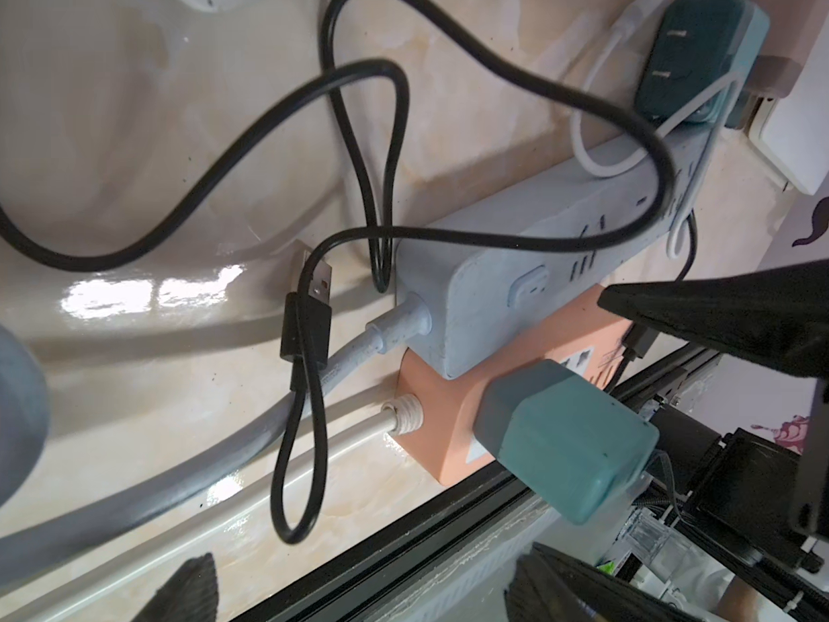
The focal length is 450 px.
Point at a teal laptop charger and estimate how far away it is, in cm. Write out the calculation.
Pixel: (712, 31)
Edges: (654, 44), (743, 76)
Size in the image = √((743 - 654)² + (76 - 44)²) = 95 px
Actual size ≈ 3.8 cm
Distance from the camera = focal length × actual size / size in the image = 450 × 3.8 / 95 = 18.0 cm
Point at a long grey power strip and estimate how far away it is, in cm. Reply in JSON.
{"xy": [488, 291], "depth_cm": 13.9}
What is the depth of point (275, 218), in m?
0.113
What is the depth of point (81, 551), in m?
0.079
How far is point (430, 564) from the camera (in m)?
0.288
